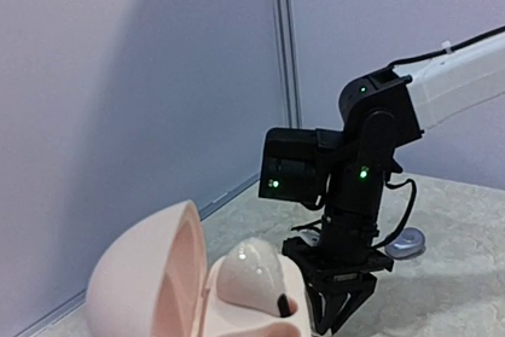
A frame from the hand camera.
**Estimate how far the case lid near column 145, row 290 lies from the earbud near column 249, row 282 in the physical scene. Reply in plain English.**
In the real scene, the earbud near column 249, row 282 and the case lid near column 145, row 290 are separated by 2.4 cm, point to point.

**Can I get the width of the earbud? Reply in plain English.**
The estimated width of the earbud is 1.3 cm.

